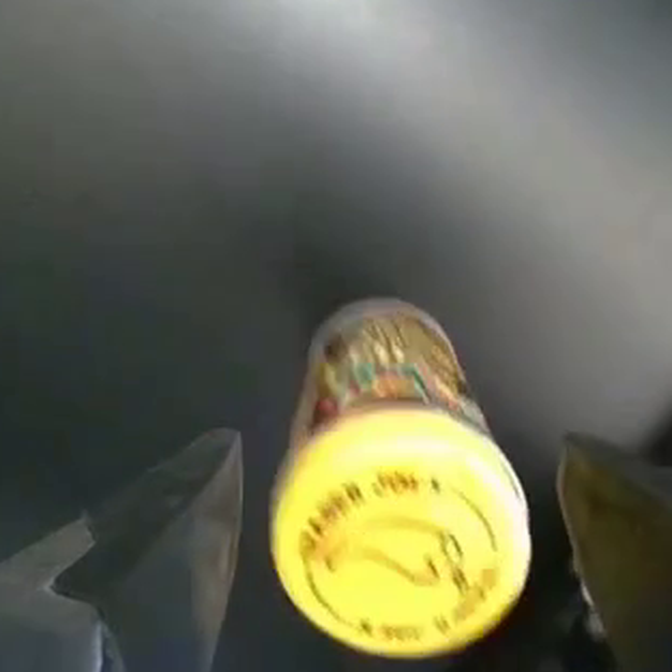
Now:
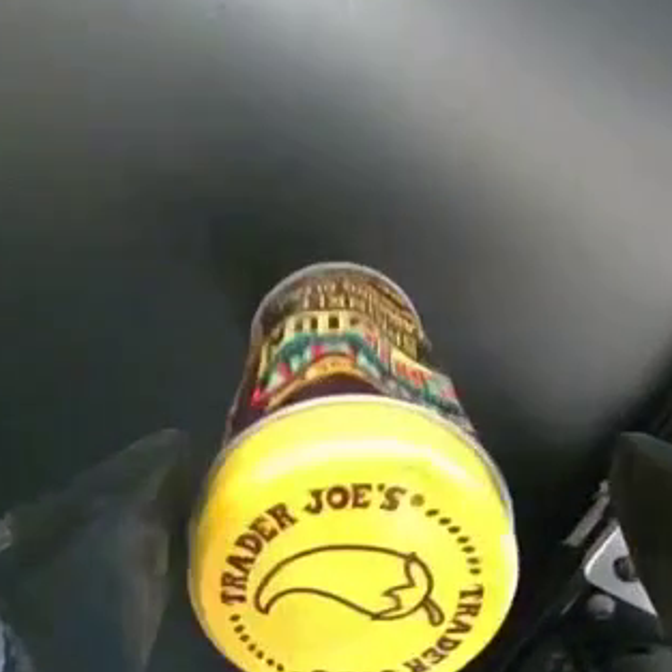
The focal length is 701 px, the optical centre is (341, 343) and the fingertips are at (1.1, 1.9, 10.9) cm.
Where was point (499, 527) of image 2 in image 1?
[514, 519]
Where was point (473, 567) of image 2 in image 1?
[493, 550]
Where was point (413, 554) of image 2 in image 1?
[449, 534]
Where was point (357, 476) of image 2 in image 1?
[409, 468]
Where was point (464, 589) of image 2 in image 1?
[485, 567]
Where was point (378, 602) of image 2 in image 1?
[421, 570]
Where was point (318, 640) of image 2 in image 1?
[371, 598]
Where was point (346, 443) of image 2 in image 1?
[402, 443]
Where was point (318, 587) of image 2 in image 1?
[376, 554]
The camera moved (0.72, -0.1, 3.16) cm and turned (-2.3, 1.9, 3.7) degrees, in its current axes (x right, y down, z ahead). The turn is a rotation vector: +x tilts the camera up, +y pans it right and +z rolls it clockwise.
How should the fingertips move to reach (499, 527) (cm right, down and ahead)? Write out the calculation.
Same point in image 1: (514, 519)
Lens distortion: small
Without the rotation = (514, 519) rotated by (2.3, -1.9, -3.7) degrees = (498, 478)
Parallax in y = 478 - 527 = -49 px
Pixels from centre = 478 - 343 = 135 px
Depth = (focal length · move down - pixels from centre · move ahead) / parallax = (701 · (-0.1) - 135 · 3.16) / (-49) = (-70.1 - 426.6) / (-49) = -496.7 / (-49) = 10.1 cm
Right of the camera = (x - centre x) · depth / focal length = (499 - 341) · 10.1 / 701 = 2.3 cm
Down from the camera = (y - centre y) · depth / focal length = (527 - 343) · 10.1 / 701 = 2.7 cm
Offset = (right, down, depth) - fingertips = (2.3, 2.7, 10.1) - (1.1, 1.9, 10.9) = (1.2, 0.8, -0.8) cm
Between the fingers? yes
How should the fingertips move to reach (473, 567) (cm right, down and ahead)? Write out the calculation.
Same point in image 1: (493, 550)
Lens distortion: small
Without the rotation = (493, 550) rotated by (2.3, -1.9, -3.7) degrees = (479, 509)
Parallax in y = 509 - 567 = -58 px
Pixels from centre = 509 - 343 = 166 px
Depth = (focal length · move down - pixels from centre · move ahead) / parallax = (701 · (-0.1) - 166 · 3.16) / (-58) = (-70.1 - 524.56) / (-58) = -594.66 / (-58) = 10.3 cm
Right of the camera = (x - centre x) · depth / focal length = (473 - 341) · 10.3 / 701 = 1.9 cm
Down from the camera = (y - centre y) · depth / focal length = (567 - 343) · 10.3 / 701 = 3.3 cm
Offset = (right, down, depth) - fingertips = (1.9, 3.3, 10.3) - (1.1, 1.9, 10.9) = (0.8, 1.4, -0.6) cm
Between the fingers? maybe
